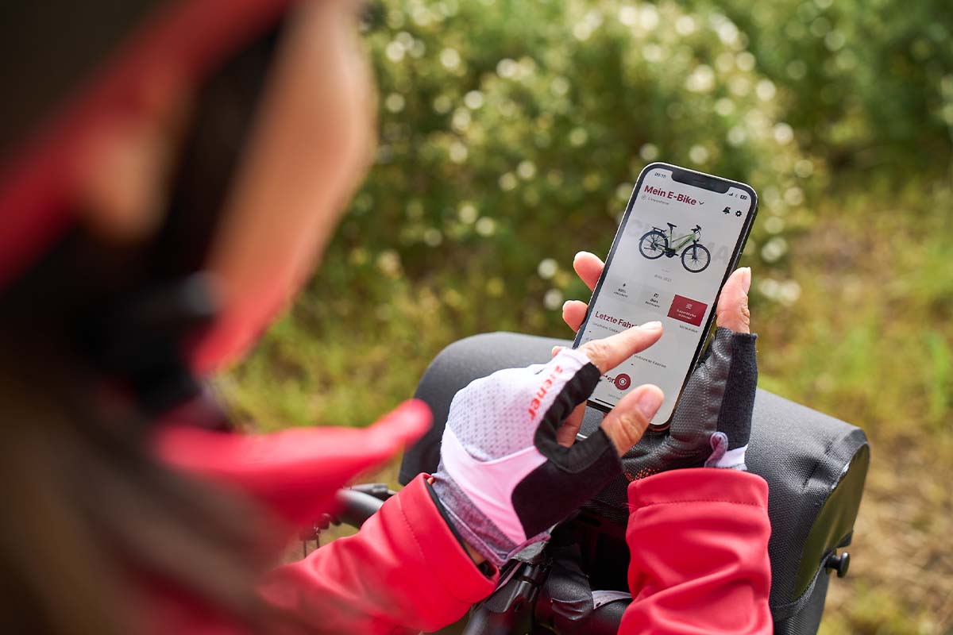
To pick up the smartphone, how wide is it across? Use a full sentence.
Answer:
A grasp on the smartphone requires a jaw opening of about 60 mm.
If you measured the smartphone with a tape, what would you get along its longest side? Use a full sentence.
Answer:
The longest visible dimension of the smartphone is 132 mm.
